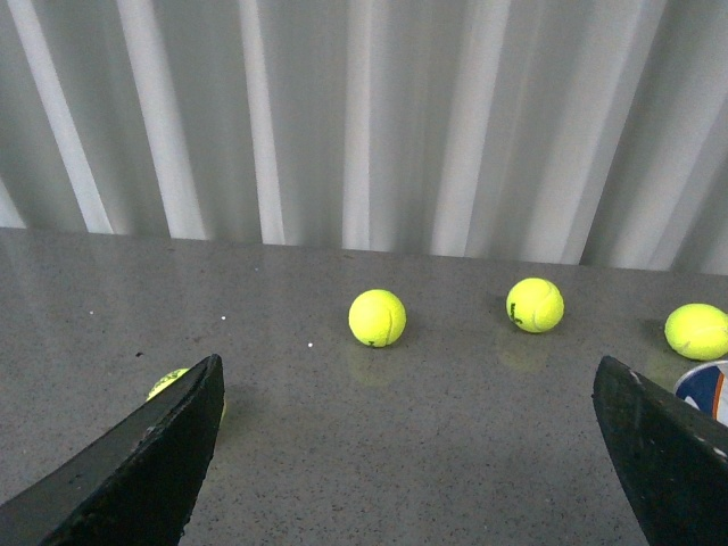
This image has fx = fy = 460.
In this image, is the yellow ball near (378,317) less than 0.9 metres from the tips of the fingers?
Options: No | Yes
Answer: Yes
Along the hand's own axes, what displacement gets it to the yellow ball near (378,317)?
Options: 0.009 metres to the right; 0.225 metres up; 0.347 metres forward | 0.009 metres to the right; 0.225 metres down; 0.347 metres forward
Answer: 0.009 metres to the right; 0.225 metres down; 0.347 metres forward
